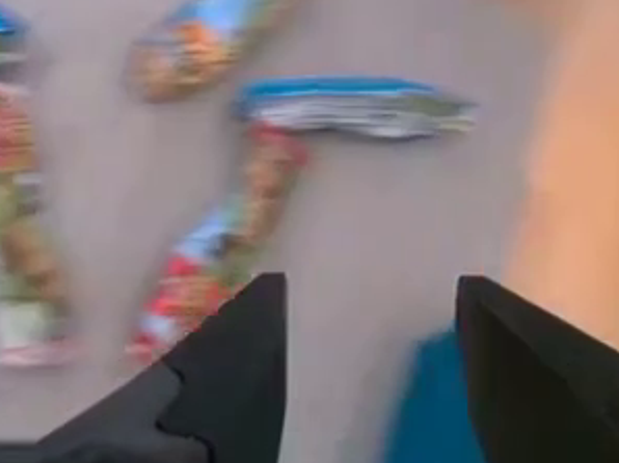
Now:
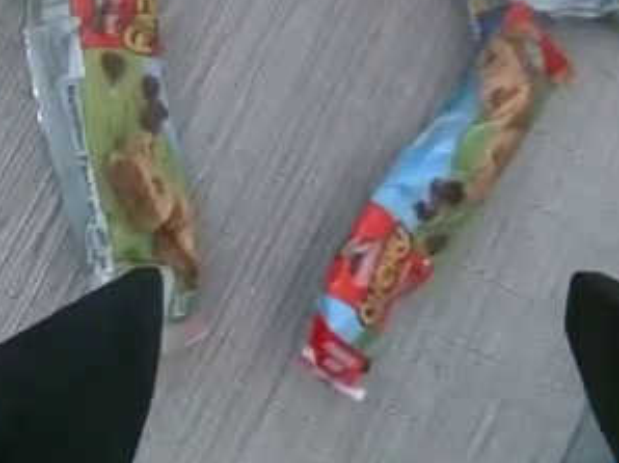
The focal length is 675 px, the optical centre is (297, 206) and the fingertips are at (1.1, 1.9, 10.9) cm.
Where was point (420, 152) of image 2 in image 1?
[209, 217]
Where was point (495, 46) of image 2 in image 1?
[253, 150]
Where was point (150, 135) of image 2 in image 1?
[28, 221]
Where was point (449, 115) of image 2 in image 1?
[232, 194]
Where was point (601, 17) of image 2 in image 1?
[325, 127]
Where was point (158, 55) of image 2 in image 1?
[35, 171]
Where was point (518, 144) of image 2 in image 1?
[282, 208]
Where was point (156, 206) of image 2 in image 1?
[32, 262]
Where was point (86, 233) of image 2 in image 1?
out of view
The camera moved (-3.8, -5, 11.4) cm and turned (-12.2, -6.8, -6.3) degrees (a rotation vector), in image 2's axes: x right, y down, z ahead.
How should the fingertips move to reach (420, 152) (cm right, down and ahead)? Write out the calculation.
In image 1: (209, 217)
Lens distortion: small
Corrected for the turn = (209, 217) rotated by (12.2, 6.8, 6.3) degrees = (296, 67)
Disparity in x = 296 - 420 = -124 px
Pixels from centre = 296 - 297 = -1 px
Depth = (focal length · move right - pixels from centre · move ahead) / disparity = (675 · (-3.8) - (-1) · 11.4) / (-124) = (-2565 - (-11.4)) / (-124) = -2553.6 / (-124) = 20.6 cm
Right of the camera = (x - centre x) · depth / focal length = (420 - 297) · 20.6 / 675 = 3.8 cm
Down from the camera = (y - centre y) · depth / focal length = (152 - 206) · 20.6 / 675 = -1.6 cm
Offset = (right, down, depth) - fingertips = (3.8, -1.6, 20.6) - (1.1, 1.9, 10.9) = (2.7, -3.5, 9.7) cm
Is that point where the fingertips would close? no
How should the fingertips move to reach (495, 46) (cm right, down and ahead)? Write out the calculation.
In image 1: (253, 150)
Lens distortion: small
Corrected for the turn = (253, 150) rotated by (12.2, 6.8, 6.3) degrees = (348, 0)
Disparity in x = 348 - 495 = -147 px
Pixels from centre = 348 - 297 = 51 px
Depth = (focal length · move right - pixels from centre · move ahead) / disparity = (675 · (-3.8) - 51 · 11.4) / (-147) = (-2565 - 581.4) / (-147) = -3146.4 / (-147) = 21.4 cm
Right of the camera = (x - centre x) · depth / focal length = (495 - 297) · 21.4 / 675 = 6.3 cm
Down from the camera = (y - centre y) · depth / focal length = (46 - 206) · 21.4 / 675 = -5.1 cm
Offset = (right, down, depth) - fingertips = (6.3, -5.1, 21.4) - (1.1, 1.9, 10.9) = (5.2, -7.0, 10.5) cm
Is that point where the fingertips would close? no
